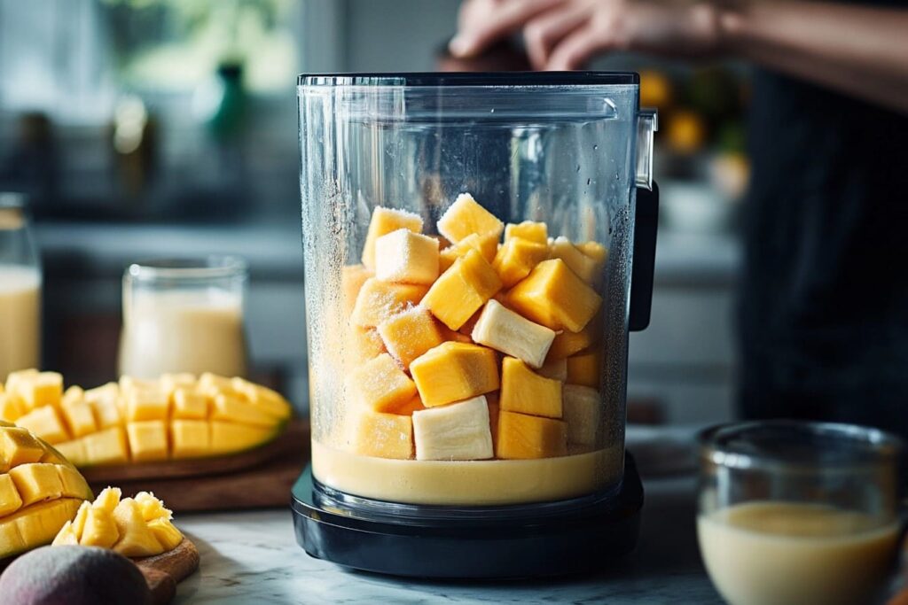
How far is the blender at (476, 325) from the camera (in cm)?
70.6
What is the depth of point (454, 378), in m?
0.67
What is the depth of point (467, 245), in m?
0.70
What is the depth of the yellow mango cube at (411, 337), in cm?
68.1
